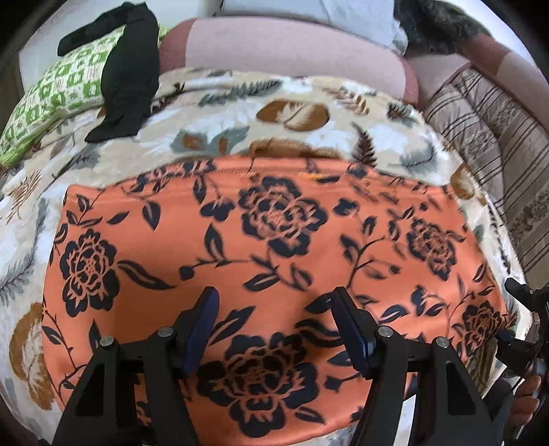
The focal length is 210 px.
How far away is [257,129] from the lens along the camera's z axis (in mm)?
288

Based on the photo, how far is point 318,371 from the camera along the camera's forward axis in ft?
0.363

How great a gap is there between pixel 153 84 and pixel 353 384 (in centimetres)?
53.3

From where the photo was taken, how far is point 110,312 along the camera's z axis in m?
0.105

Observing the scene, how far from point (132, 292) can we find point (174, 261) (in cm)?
4.0

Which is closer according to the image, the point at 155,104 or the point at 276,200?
the point at 276,200

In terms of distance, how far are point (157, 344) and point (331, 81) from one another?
57.5 cm

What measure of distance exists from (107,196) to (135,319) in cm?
12.7

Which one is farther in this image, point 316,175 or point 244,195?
point 316,175

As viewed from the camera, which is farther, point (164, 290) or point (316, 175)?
point (316, 175)

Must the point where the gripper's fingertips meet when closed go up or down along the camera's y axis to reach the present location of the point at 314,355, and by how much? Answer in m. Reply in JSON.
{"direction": "down", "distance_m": 0.041}

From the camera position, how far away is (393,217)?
191mm

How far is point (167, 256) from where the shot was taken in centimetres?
13.8

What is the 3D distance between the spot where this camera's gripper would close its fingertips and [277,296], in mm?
8

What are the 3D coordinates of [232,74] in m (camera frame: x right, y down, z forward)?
(-0.092, -0.360, 0.361)

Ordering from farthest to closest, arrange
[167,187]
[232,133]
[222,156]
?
[232,133], [222,156], [167,187]

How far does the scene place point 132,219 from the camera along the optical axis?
0.489 feet

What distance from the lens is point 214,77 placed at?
0.342 m

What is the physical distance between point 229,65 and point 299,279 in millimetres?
499

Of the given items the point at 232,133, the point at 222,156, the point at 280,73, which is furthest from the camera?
the point at 280,73

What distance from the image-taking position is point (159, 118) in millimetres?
286

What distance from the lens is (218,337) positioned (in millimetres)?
114

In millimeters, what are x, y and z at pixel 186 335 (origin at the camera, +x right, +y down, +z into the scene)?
(-35, 40, 72)

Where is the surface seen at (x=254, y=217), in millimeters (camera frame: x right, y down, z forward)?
(-15, -15, 168)

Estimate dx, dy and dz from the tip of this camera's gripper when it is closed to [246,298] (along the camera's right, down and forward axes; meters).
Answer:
(-0.017, 0.006, 0.001)

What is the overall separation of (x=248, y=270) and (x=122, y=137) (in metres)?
0.310

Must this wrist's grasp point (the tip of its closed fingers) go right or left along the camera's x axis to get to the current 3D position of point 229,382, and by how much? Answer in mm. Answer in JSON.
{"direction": "left", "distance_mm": 26}
